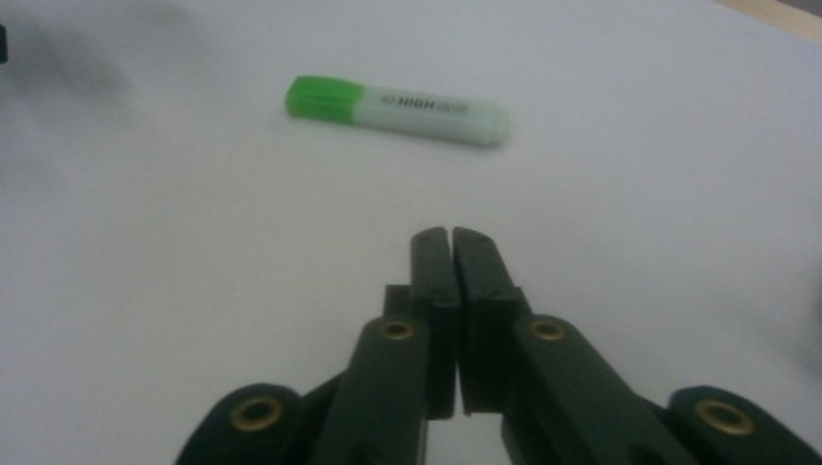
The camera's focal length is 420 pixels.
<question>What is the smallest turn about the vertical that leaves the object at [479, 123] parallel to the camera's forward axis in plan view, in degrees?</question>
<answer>78</answer>
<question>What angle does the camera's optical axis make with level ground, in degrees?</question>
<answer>55</answer>
